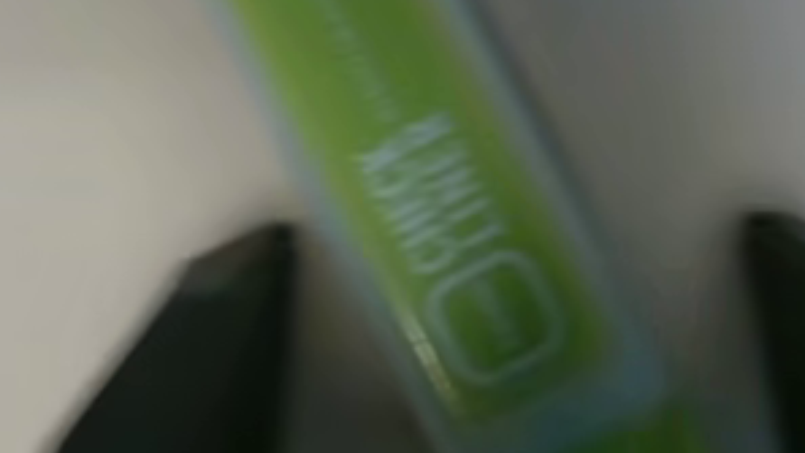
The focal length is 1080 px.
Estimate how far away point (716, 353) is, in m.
0.119
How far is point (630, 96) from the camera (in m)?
0.120
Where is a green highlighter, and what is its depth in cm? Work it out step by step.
Pixel: (562, 429)
Edge pixels: (371, 313), (579, 204)
Size in the image = √((579 - 371)² + (313 - 204)²) = 235 px
Actual size ≈ 2.5 cm
Depth = focal length × actual size / size in the image = 1080 × 2.5 / 235 = 11.5 cm
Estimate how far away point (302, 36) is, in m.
0.112
